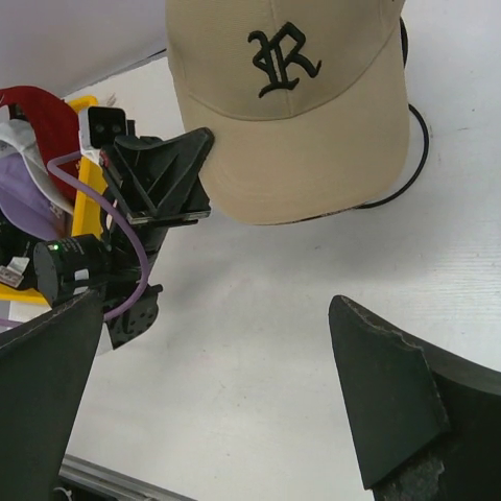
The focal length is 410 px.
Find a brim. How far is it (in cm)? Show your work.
Position in the image: (313, 164)
Endpoints: (207, 159), (407, 108)
Apparent size = sqrt((407 - 207)**2 + (159 - 108)**2) = 206 px
Real size ~ 14.9 cm
Distance = focal length * real size / apparent size = 410 * 14.9 / 206 = 29.7 cm
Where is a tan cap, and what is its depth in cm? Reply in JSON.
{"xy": [295, 82], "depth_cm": 26.5}
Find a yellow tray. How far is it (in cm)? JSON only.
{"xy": [87, 211], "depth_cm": 70.6}
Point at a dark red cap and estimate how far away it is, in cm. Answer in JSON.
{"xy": [54, 120], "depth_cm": 71.5}
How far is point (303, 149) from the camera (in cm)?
28.2
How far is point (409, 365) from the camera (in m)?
0.084
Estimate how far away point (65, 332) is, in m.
0.117
